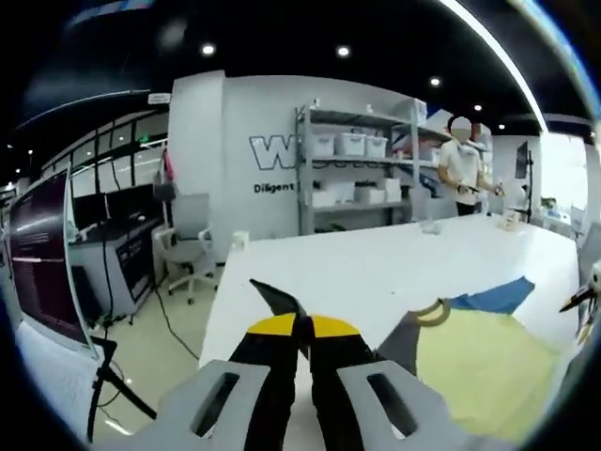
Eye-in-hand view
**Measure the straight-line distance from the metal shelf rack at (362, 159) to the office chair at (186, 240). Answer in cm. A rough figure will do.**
216

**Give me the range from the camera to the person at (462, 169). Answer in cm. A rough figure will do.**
128

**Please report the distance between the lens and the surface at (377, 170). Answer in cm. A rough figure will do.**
287

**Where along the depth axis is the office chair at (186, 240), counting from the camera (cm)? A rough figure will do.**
195

